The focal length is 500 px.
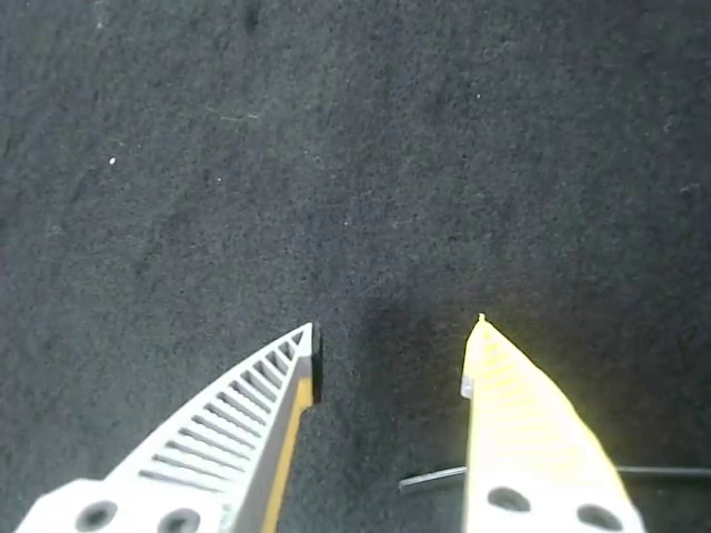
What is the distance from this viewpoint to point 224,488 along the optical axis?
0.08m

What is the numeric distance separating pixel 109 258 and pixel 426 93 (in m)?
0.11

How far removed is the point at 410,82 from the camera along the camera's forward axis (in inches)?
5.51

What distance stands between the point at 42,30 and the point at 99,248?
78 mm

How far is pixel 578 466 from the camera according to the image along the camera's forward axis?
79 millimetres

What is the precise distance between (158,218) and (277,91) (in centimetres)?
5.3

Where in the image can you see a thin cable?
[434, 479]

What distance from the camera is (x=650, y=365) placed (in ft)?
0.41

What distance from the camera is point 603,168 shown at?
0.13m

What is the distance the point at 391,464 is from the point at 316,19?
0.418 ft

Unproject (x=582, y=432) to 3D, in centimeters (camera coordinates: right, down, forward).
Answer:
(4.0, 2.9, 8.5)

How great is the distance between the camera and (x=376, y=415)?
0.455 feet

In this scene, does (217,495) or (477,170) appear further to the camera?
(477,170)

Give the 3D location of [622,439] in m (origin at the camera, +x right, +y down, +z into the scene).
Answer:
(0.068, 0.044, 0.124)

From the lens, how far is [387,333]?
139 mm

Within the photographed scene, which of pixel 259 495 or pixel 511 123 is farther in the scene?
pixel 511 123

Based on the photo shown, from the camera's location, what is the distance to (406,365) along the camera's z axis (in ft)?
0.45

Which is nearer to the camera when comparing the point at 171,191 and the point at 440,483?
the point at 440,483
